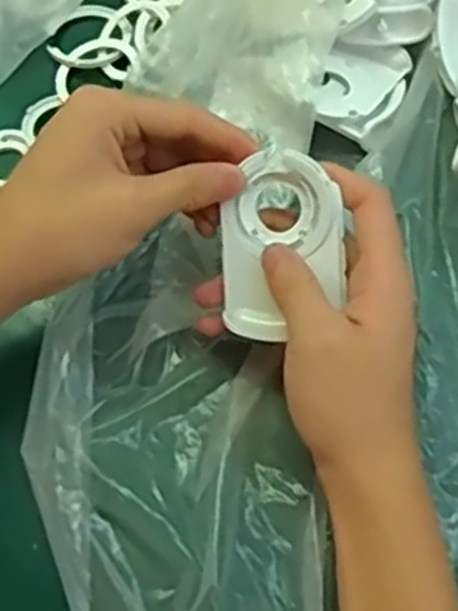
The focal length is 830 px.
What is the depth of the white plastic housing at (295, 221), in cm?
37.4
